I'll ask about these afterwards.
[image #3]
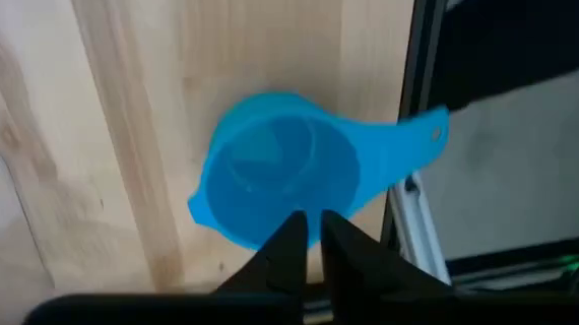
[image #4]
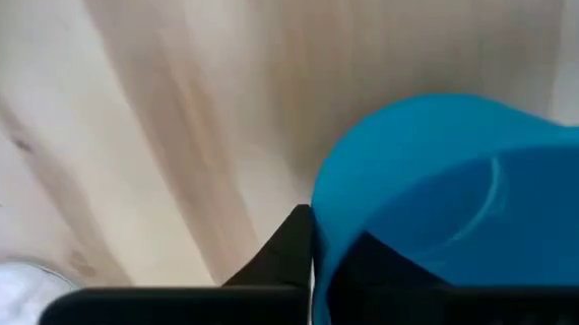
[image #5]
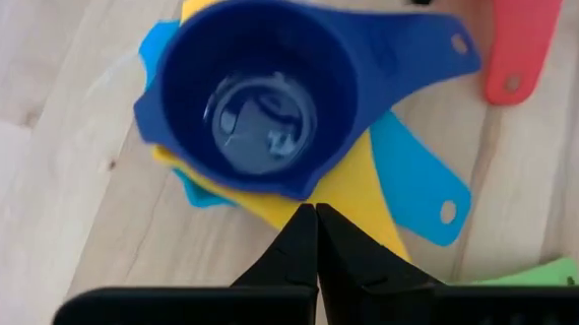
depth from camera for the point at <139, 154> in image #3 Looks like 213mm.
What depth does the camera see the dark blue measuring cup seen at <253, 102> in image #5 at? I'd say 158mm.
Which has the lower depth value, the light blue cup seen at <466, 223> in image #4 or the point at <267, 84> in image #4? I'd say the point at <267, 84> in image #4.
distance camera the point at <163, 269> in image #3 Roughly 260mm from the viewpoint.
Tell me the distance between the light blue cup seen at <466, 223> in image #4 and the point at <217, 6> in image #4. Estimated: 133mm.
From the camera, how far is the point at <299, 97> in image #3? Looks like 218mm.
